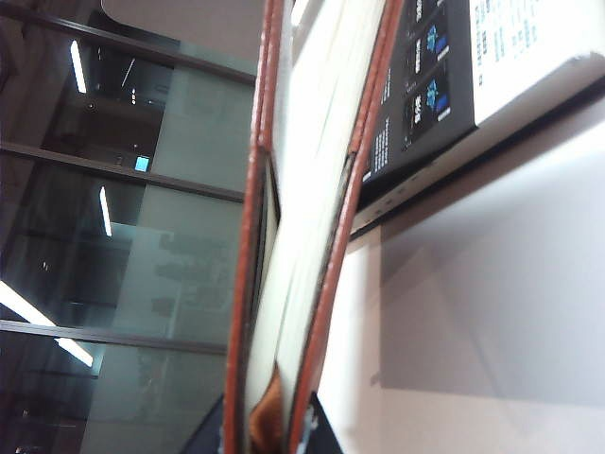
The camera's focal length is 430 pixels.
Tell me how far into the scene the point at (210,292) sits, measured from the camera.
2.84 m.
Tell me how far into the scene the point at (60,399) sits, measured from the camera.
2.42 m.
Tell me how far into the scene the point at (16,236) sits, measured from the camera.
2.66 m.
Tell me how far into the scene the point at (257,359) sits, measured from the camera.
0.08 m.
